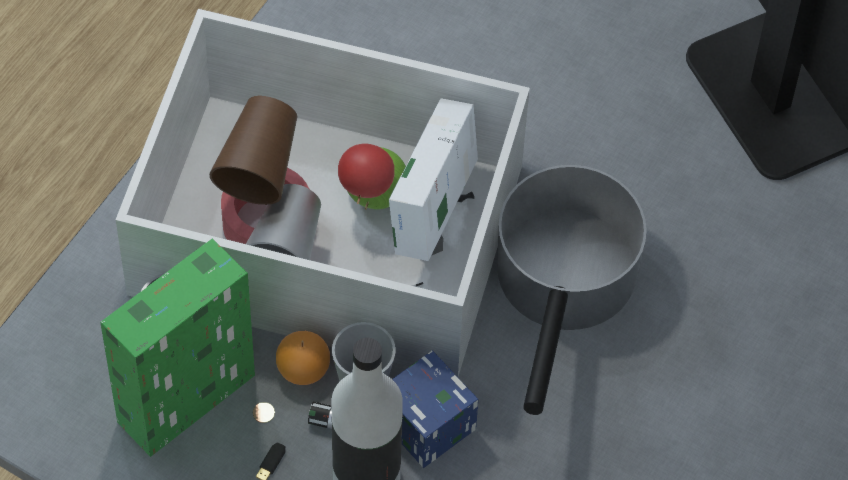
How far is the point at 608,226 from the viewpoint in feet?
10.42

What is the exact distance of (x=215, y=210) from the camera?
10.424 ft

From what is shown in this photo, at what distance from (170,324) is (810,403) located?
29.77 inches

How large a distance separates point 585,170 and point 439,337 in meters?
0.28

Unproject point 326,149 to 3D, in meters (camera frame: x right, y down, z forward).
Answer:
(-0.118, -0.109, 3.225)

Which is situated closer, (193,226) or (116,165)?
(193,226)

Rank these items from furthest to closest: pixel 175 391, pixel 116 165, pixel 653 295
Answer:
pixel 116 165 > pixel 653 295 > pixel 175 391

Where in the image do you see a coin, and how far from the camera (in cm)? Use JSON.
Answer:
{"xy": [263, 412], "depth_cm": 304.2}

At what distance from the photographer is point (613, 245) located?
3.16m

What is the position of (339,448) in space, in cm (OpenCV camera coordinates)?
(-9.1, 22.5, 288.7)

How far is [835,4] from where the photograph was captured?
3.04m

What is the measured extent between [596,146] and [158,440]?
0.66 meters

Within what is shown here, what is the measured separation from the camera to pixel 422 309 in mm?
2957

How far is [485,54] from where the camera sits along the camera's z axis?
3.31 m

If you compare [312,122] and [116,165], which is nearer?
[312,122]

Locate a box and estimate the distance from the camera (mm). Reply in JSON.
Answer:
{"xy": [180, 346], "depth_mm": 2869}

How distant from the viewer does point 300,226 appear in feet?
9.97

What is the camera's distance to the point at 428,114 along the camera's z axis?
316.2 cm

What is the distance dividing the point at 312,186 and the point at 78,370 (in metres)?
0.36
